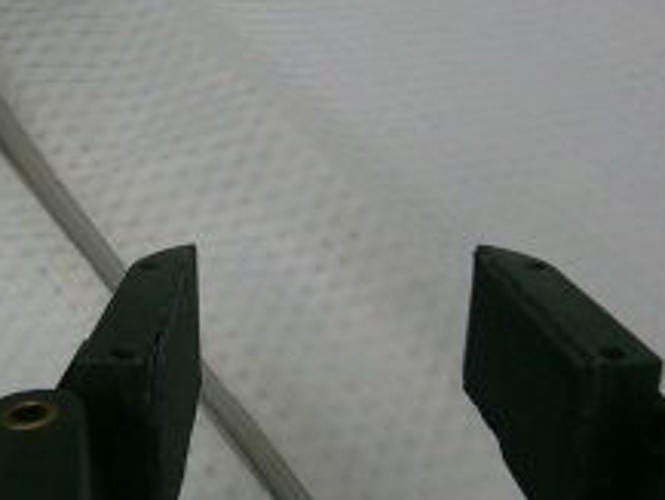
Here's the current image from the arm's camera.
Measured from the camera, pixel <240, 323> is 17.3 cm away.
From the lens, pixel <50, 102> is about 20.3 cm away.
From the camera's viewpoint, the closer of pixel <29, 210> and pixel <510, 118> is pixel <29, 210>.
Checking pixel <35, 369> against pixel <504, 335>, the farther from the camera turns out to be pixel <35, 369>.
